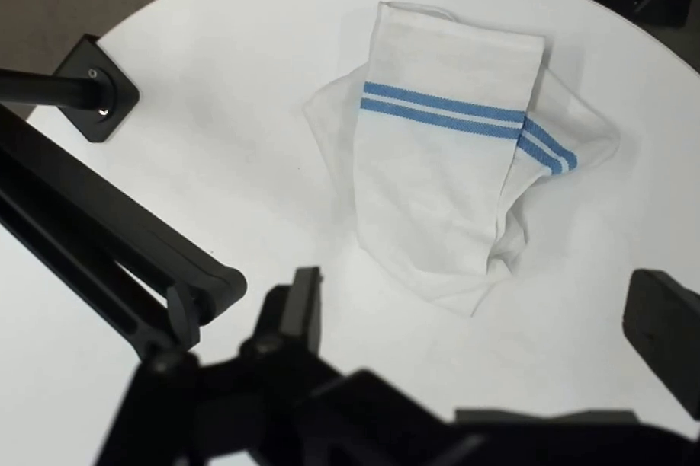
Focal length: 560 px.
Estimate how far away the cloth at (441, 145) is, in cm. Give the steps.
Actual size ≈ 24.2 cm
Endpoints: (360, 245), (532, 35)
Apparent size = √((532 - 360)² + (245 - 35)²) = 271 px
Distance from the camera = focal length · actual size / apparent size = 560 · 24.2 / 271 = 50.0 cm
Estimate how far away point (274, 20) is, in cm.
52.8
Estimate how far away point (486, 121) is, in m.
0.494
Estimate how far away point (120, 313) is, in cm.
32.1
